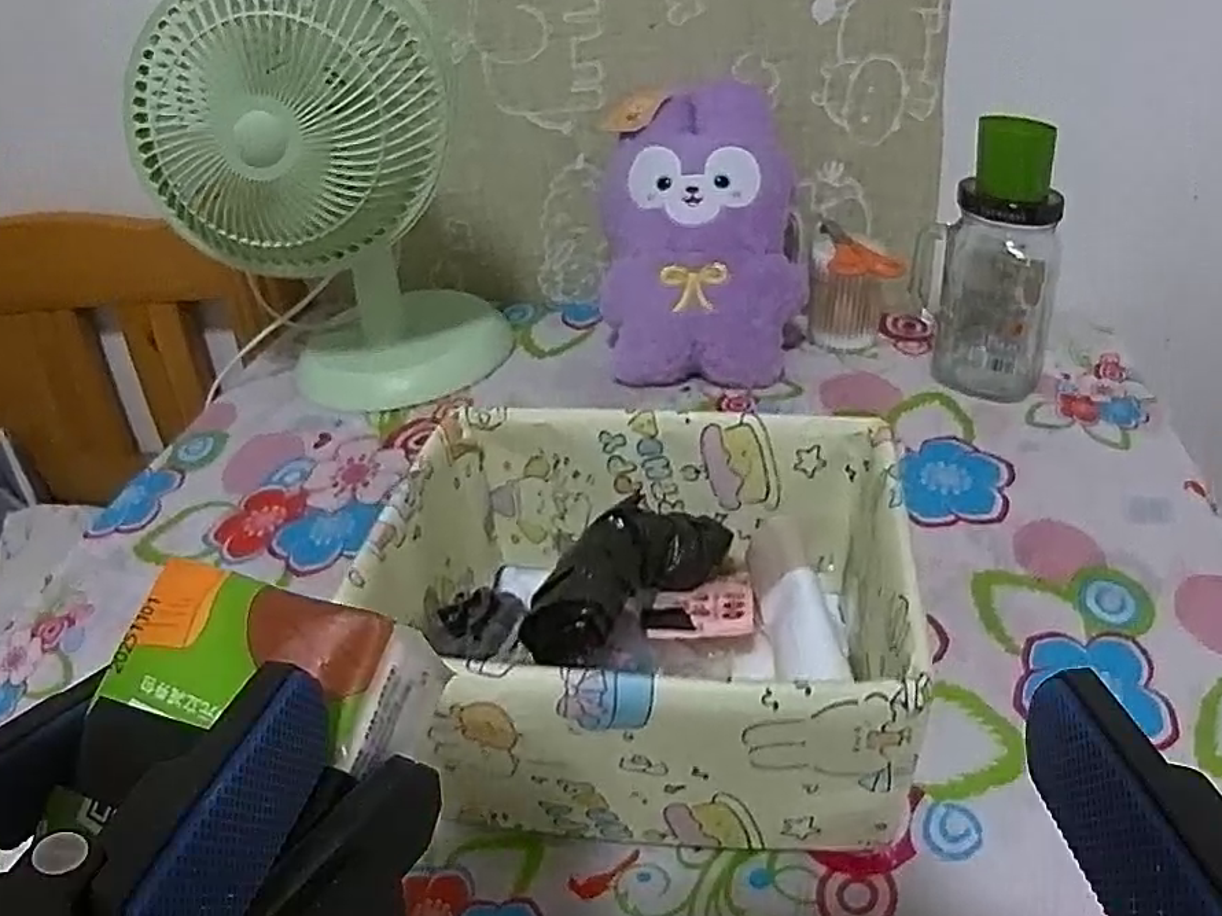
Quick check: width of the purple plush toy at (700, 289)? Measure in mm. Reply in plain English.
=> Something like 125 millimeters.
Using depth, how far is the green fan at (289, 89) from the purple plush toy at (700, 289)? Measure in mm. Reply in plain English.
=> My estimate is 292 millimeters.
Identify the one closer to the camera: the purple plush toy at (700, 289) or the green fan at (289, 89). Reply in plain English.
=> The green fan is the nearer one.
